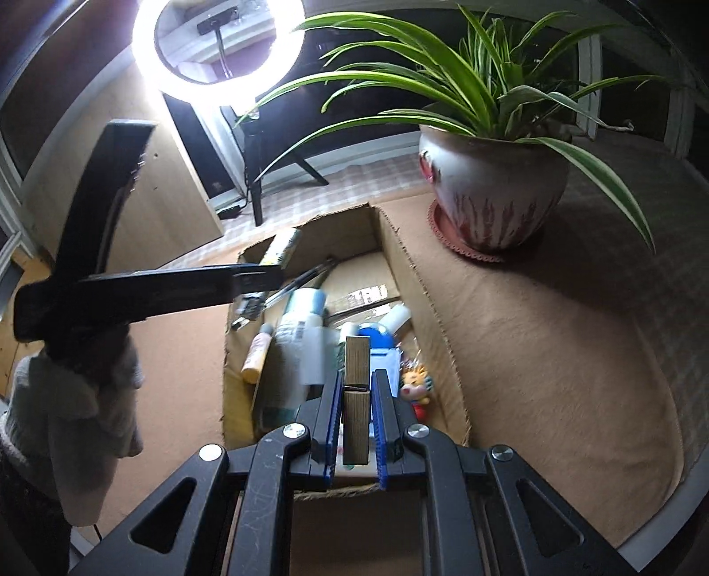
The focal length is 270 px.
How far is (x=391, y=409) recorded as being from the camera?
90mm

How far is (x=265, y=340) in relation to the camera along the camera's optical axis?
0.257m

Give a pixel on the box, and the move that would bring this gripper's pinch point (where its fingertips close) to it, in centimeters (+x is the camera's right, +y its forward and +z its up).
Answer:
(410,297), offset (4.9, 11.3, 4.6)

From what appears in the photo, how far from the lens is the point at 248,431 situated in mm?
200

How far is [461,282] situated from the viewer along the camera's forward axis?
276mm

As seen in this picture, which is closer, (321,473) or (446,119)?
(321,473)

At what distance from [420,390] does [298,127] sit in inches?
21.11

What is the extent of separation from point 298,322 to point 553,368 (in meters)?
0.245

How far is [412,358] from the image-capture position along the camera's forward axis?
0.239 meters

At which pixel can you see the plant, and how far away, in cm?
[484,99], 15.7 cm

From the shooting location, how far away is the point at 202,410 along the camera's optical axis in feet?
0.860

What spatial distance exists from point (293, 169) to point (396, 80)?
430 millimetres

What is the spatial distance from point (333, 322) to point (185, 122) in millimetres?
516

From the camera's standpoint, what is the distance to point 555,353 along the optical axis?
206 millimetres

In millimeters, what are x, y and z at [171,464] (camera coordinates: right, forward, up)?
(-218, 228, -185)

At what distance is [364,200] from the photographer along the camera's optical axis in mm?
413

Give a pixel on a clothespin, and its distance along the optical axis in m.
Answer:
[357, 399], 0.108 m

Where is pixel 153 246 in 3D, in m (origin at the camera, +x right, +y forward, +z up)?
(-0.424, 0.447, 0.128)

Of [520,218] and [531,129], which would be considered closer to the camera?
[531,129]

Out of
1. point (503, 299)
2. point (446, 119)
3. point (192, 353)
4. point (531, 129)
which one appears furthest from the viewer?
point (192, 353)
